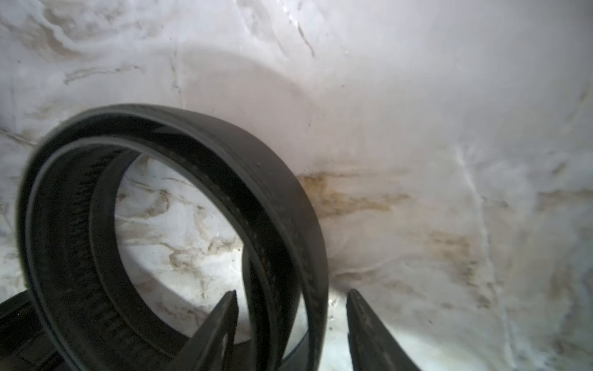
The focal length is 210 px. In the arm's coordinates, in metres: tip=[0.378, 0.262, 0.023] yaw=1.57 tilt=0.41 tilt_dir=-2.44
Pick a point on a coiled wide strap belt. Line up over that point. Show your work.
Coiled wide strap belt: pixel (62, 277)
Where the gripper would land: (297, 291)
Gap right in the picture ≈ -0.101 m
Gap up in the picture ≈ 0.011 m
Picture right, in the arm's axes = (cos(yaw), sin(yaw)) = (cos(1.57), sin(1.57)) = (0.001, 1.000)
Picture up, in the arm's axes = (-sin(yaw), cos(yaw)) = (-1.000, 0.001)
Move = gap right × picture right + gap up × picture up = -0.101 × (0.001, 1.000) + 0.011 × (-1.000, 0.001) = (-0.011, -0.101) m
Goal = tip + move = (0.378, 0.262) + (-0.011, -0.101) = (0.367, 0.161) m
Distance to move = √((-0.011)² + (-0.101)²) = 0.102 m
Lined up to begin with (within 0.02 m)? 0.102 ≥ 0.02, so no
